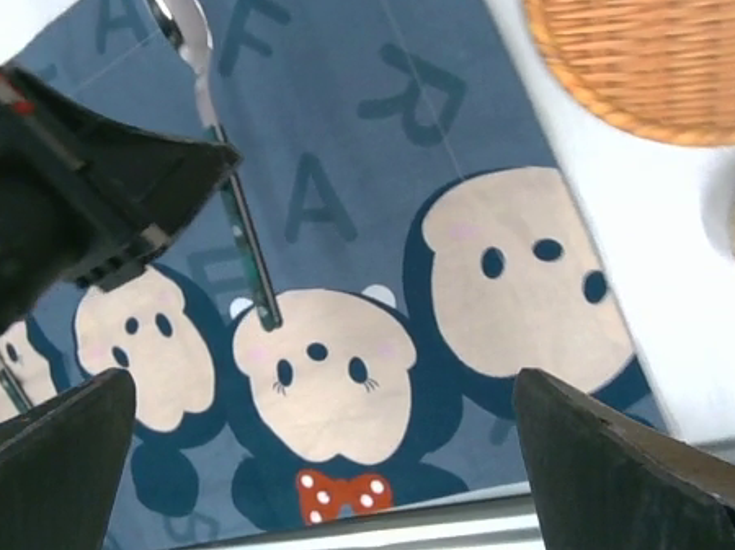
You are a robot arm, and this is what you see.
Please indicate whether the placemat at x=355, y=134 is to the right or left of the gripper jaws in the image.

right

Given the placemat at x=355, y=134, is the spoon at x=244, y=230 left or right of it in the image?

left

